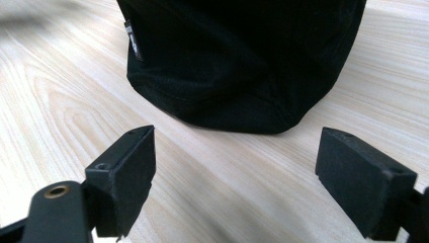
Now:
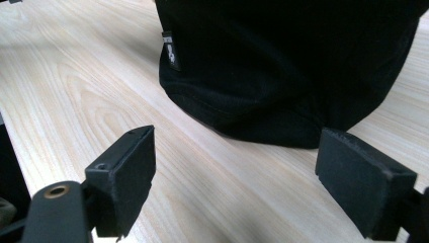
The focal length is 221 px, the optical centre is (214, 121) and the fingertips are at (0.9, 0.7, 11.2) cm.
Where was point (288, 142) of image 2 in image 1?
[255, 128]
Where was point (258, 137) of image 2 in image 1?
[225, 125]
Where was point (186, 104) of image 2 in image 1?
[150, 95]
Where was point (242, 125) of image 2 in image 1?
[205, 112]
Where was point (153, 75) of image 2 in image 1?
[124, 71]
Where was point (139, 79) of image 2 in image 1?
[110, 76]
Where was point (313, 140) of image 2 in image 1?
[276, 124]
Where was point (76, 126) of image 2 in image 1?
[43, 128]
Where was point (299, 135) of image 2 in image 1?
[264, 120]
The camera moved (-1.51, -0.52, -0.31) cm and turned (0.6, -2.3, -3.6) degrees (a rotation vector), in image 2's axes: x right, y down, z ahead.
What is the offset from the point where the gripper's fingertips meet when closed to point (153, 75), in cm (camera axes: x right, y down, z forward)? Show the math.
In image 1: (124, 71)
Lens distortion: small
With the camera's turn undone = (124, 71) rotated by (-0.6, 2.3, 3.6) degrees = (138, 69)
Parallax in x = 138 - 153 = -15 px
Pixels from centre = 138 - 214 = -76 px
Depth = (focal length × move right - pixels from centre × move ahead) / parallax = (221 × (-1.51) - (-76) × (-0.31)) / (-15) = (-333.71 - 23.56) / (-15) = -357.27 / (-15) = 23.8 cm
Right of the camera = (x - centre x) × depth / focal length = (153 - 214) × 23.8 / 221 = -6.6 cm
Down from the camera = (y - centre y) × depth / focal length = (75 - 121) × 23.8 / 221 = -5.0 cm
From the fingertips = (right, down, depth) - fingertips = (-6.6, -5.0, 23.8) - (0.9, 0.7, 11.2) = (-7.5, -5.7, 12.6) cm
Would closing now pinch that exact spot? no
